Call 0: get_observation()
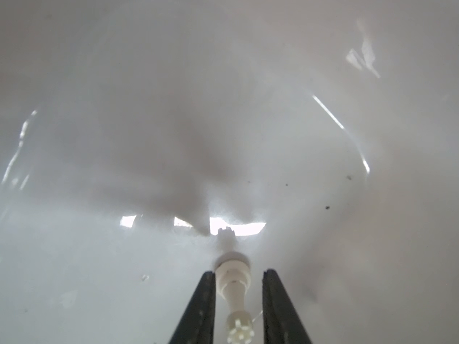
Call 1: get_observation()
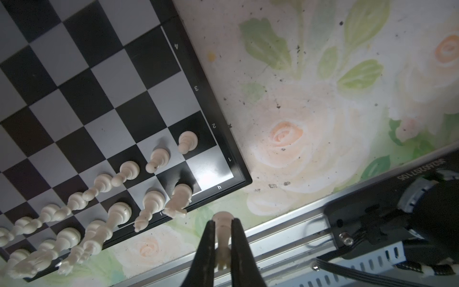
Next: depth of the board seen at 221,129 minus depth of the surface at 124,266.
-6.2 cm.
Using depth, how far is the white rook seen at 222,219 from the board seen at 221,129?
6.8 cm.
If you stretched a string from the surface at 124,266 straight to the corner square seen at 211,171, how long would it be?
17.2 cm.
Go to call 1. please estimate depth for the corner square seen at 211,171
14.9 cm.
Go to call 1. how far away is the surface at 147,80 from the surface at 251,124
9.6 cm.
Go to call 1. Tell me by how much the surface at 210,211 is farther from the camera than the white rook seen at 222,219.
8.6 cm.
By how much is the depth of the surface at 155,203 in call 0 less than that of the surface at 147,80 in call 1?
2.5 cm.
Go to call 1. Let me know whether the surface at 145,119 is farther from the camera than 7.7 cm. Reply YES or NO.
YES.
